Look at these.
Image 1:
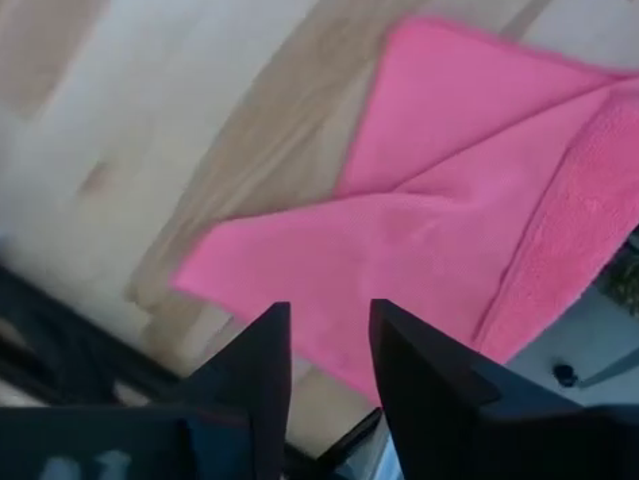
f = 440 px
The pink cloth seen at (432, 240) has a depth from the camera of 0.294 metres.
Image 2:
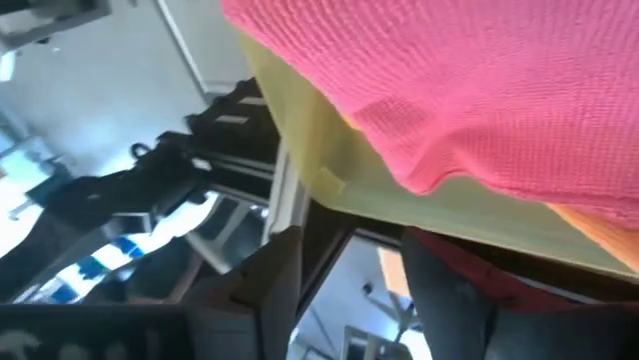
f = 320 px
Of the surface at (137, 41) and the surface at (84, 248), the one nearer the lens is the surface at (84, 248).
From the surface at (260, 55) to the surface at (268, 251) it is 0.130 metres.
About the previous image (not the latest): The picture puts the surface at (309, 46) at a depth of 0.254 metres.
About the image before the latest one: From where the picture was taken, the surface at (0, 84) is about 0.245 metres away.
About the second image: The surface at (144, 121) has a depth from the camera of 2.345 metres.
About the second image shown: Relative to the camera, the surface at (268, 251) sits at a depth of 0.084 metres.
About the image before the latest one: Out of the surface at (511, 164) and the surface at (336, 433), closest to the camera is the surface at (511, 164).
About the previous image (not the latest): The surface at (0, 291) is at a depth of 0.279 metres.
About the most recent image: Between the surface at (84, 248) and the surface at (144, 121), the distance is 2.310 metres.
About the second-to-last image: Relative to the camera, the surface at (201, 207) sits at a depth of 0.286 metres.
